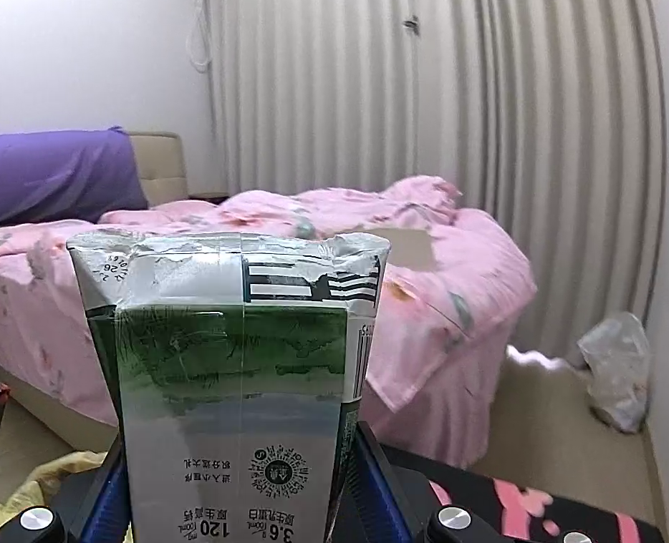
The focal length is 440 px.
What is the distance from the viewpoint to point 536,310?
6.883 feet

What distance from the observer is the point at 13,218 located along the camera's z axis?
1.570 meters

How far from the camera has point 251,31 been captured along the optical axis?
8.376 feet

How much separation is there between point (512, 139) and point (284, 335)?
2236mm

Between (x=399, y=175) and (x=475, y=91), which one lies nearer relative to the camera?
(x=475, y=91)

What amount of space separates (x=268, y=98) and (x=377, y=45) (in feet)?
2.528

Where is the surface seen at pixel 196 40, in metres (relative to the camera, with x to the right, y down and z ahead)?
(-0.859, -1.628, 2.660)

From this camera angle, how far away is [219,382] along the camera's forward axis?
92 millimetres

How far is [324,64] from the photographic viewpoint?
2401 mm

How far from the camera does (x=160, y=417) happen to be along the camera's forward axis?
0.088 metres

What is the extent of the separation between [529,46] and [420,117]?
0.731 m

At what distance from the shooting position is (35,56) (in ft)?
5.591

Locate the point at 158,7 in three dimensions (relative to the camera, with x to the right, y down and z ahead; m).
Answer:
(-1.024, -1.766, 2.350)

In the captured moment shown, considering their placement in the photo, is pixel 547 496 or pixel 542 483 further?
pixel 542 483

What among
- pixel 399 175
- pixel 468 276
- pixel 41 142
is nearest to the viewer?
pixel 468 276

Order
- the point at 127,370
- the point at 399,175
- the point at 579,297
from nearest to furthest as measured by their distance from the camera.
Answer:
the point at 127,370 → the point at 579,297 → the point at 399,175

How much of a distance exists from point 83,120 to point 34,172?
51.9cm

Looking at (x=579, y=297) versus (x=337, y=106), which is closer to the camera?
(x=579, y=297)

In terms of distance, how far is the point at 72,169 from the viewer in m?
1.856

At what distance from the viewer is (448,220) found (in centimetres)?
155.0

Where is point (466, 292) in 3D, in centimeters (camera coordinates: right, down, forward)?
(20.4, 2.8, 65.9)

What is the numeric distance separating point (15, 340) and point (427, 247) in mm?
1239

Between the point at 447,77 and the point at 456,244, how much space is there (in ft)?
4.943
